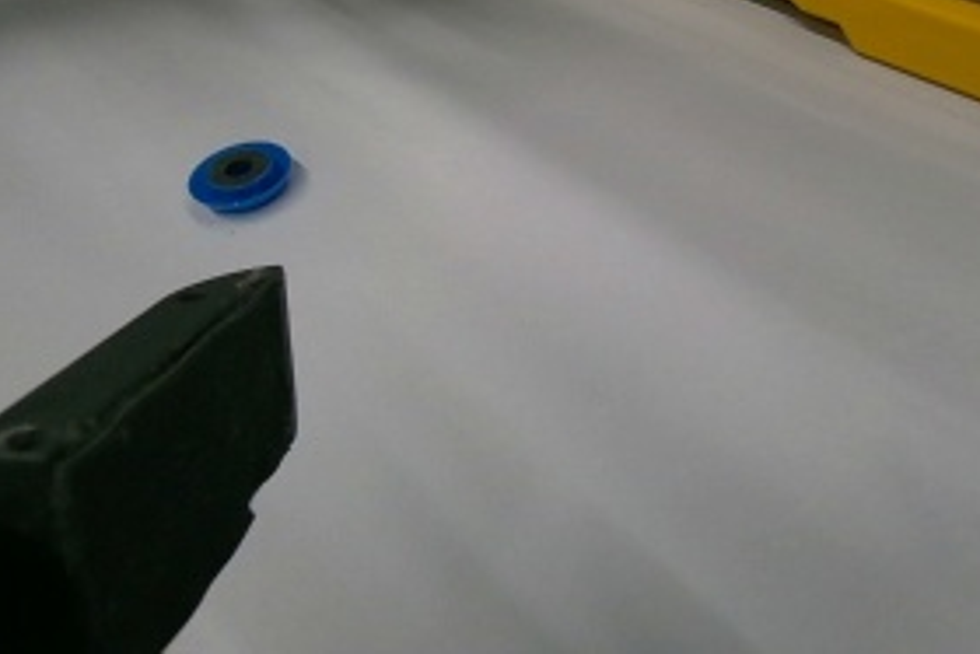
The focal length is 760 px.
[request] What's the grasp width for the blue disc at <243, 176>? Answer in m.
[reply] About 0.029 m, judging by the image.
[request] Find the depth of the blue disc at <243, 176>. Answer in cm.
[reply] About 22.3 cm from the camera.
